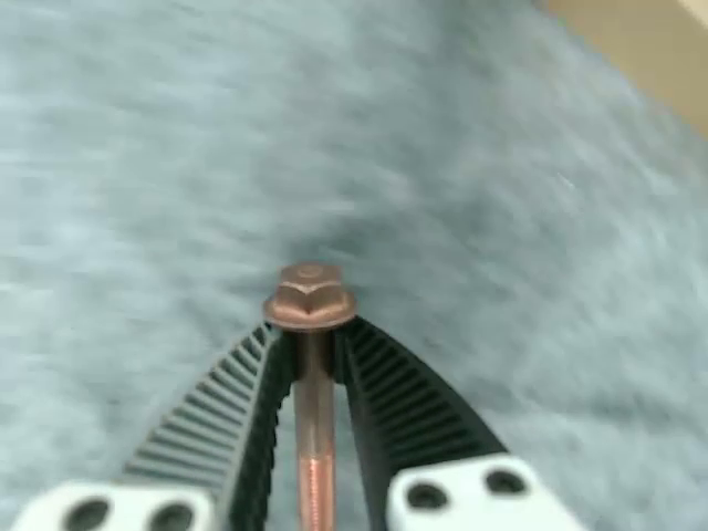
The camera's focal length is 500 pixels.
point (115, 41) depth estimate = 13.4 centimetres.
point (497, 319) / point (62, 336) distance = 13.1 centimetres.
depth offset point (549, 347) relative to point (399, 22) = 2.3 centimetres.
